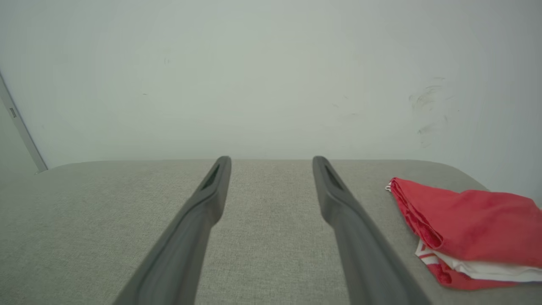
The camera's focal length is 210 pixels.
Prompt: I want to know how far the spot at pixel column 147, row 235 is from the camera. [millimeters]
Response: 296

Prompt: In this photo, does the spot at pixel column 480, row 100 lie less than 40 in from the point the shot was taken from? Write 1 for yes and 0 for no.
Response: 1

